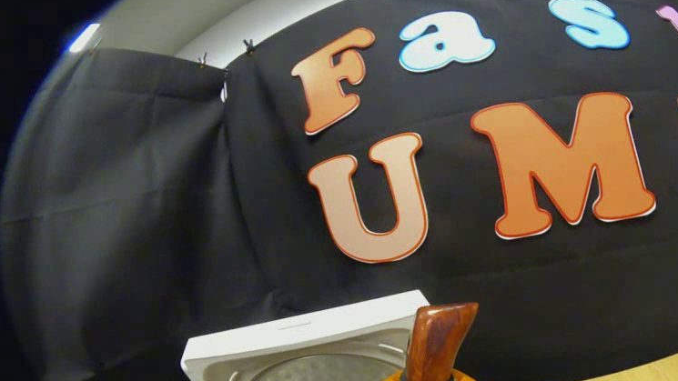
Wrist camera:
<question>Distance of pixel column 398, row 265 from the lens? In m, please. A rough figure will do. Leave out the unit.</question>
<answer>0.63</answer>
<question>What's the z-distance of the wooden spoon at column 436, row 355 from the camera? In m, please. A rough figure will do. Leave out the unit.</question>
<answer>0.09</answer>
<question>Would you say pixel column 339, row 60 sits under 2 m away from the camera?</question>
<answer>Yes.</answer>
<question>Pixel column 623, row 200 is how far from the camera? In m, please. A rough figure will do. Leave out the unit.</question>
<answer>0.36</answer>
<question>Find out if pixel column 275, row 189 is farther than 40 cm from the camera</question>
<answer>Yes.</answer>
